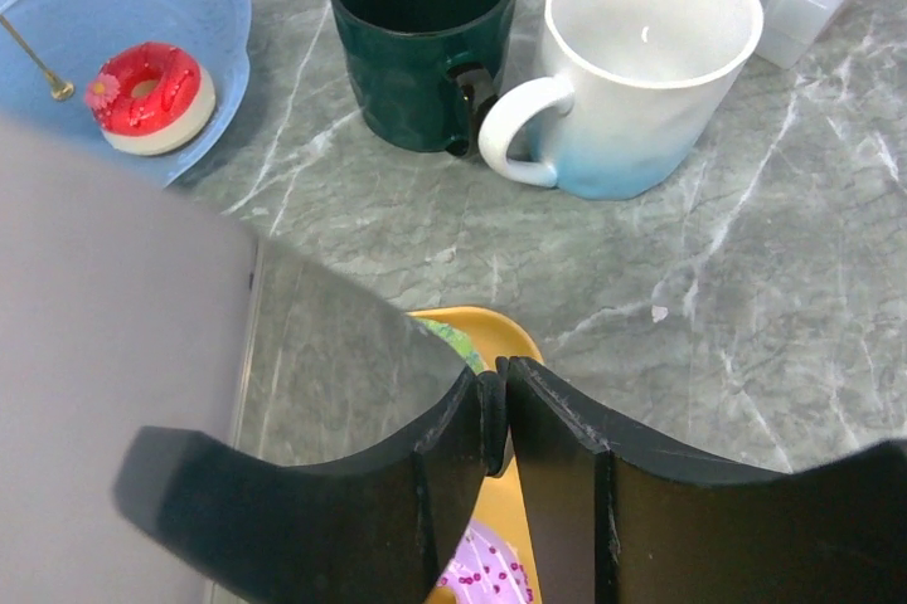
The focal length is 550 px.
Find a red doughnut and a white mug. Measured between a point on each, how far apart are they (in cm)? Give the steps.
Red doughnut: at (153, 95), depth ~ 29.8 cm
White mug: at (638, 63), depth ~ 27.1 cm
Offset in the image plane ~ 25.5 cm
Depth offset = 29.8 - 27.1 = 2.7 cm
Straight-line distance = sqrt(offset in the image plane**2 + depth offset**2) = sqrt(25.5**2 + 2.7**2) = 25.6 cm
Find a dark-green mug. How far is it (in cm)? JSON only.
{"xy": [423, 44], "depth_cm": 23.5}
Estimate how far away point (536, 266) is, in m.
0.279
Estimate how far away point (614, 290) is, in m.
0.271
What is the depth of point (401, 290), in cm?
27.9
